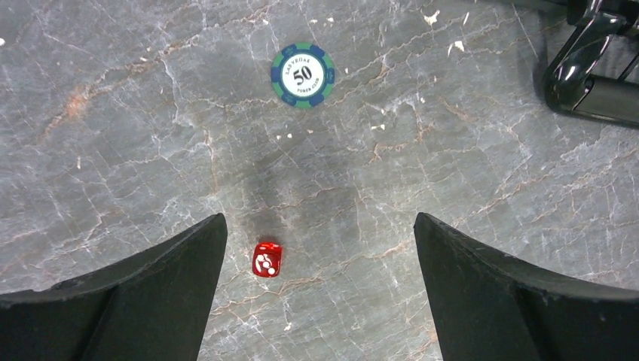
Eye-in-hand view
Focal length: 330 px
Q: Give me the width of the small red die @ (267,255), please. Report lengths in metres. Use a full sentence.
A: The breadth of the small red die @ (267,255) is about 0.017 metres.
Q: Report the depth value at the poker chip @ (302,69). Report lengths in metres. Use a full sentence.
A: The poker chip @ (302,69) lies at roughly 0.204 metres from the camera.
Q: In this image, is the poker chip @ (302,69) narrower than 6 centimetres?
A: Yes.
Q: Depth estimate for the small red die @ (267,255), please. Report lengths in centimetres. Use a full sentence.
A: The small red die @ (267,255) is at a depth of 20.3 centimetres.
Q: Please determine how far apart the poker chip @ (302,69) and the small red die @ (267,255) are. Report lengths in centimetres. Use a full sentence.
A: A straight line from the poker chip @ (302,69) to the small red die @ (267,255) would be 11.9 centimetres long.
